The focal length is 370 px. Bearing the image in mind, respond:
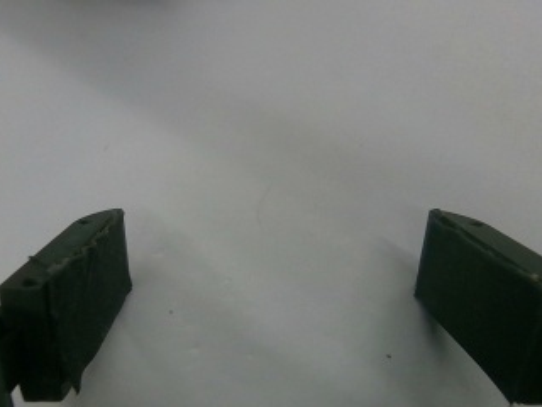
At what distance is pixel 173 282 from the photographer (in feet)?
0.33

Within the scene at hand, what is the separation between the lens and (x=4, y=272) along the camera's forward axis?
0.10m

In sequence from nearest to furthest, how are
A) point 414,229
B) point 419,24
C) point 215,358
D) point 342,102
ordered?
1. point 215,358
2. point 414,229
3. point 342,102
4. point 419,24

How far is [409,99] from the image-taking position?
14.0 cm

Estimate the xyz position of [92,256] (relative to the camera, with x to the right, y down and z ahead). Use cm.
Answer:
(-3.5, 1.0, 6.9)

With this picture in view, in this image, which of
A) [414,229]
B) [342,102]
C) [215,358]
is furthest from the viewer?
[342,102]

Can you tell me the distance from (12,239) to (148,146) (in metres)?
0.05

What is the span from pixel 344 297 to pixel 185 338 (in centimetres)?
4.5

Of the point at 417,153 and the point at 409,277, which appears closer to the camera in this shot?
the point at 409,277

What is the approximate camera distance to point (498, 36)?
6.35 inches

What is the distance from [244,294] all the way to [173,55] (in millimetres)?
99

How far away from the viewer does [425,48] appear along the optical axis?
0.15 m

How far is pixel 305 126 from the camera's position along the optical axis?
0.13m

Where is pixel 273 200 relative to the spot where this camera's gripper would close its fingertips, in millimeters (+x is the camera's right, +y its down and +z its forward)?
(2, -7, 3)

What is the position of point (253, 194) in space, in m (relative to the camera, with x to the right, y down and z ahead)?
(-0.006, -0.003, 0.117)

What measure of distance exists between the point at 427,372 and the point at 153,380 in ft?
0.23

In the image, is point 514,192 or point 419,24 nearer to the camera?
point 514,192

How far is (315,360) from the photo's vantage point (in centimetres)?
9.6

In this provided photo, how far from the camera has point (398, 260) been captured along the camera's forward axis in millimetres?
110

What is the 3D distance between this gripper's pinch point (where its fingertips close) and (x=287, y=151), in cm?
2.8

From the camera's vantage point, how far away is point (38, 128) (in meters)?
0.12

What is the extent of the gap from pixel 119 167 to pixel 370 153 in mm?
84

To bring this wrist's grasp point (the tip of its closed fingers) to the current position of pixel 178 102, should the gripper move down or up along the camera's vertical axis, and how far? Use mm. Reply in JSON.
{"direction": "up", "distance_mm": 43}

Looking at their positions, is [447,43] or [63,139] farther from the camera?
[447,43]

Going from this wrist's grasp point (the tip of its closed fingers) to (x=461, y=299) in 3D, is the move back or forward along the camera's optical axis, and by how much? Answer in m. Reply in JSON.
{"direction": "back", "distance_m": 0.035}

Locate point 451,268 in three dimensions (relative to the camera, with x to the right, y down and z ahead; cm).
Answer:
(3.7, 1.4, 8.0)
